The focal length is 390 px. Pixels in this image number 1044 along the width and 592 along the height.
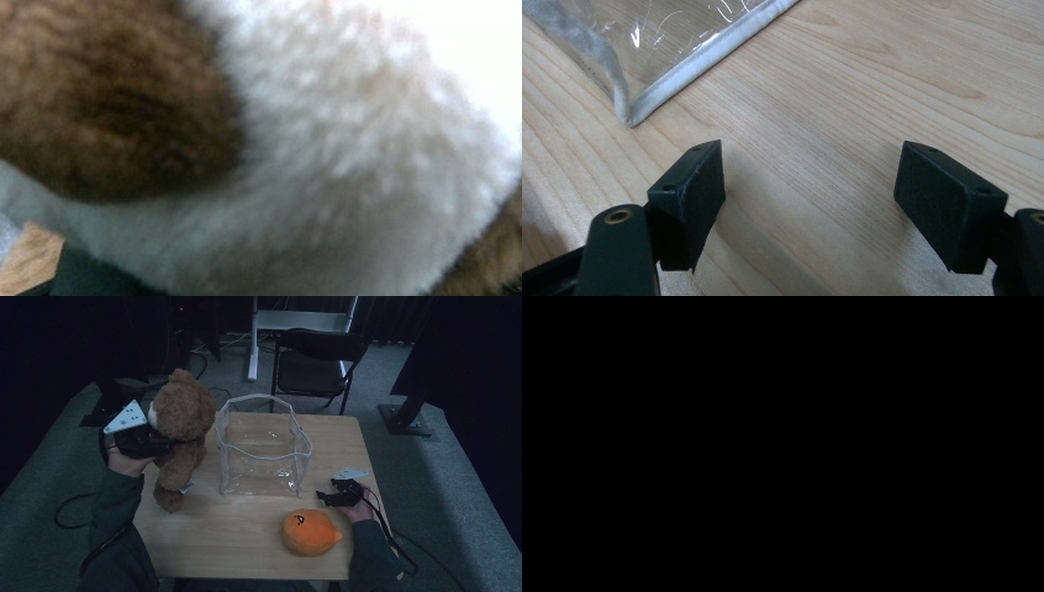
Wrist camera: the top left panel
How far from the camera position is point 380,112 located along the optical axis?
0.140 ft

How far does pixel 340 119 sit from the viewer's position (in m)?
0.04

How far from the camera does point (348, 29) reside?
41 millimetres

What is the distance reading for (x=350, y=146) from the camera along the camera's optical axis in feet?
0.14

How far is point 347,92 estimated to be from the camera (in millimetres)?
43

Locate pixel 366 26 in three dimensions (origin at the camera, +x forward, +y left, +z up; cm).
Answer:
(4.1, -1.1, 1.3)

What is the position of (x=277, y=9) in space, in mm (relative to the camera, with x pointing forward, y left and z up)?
(42, -2, 15)

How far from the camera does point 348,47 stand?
4.2 centimetres

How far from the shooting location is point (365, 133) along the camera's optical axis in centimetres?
4.3

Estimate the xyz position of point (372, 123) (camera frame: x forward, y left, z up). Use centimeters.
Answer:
(4.3, -1.2, 0.3)

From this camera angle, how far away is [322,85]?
43 mm

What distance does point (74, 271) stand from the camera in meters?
0.07
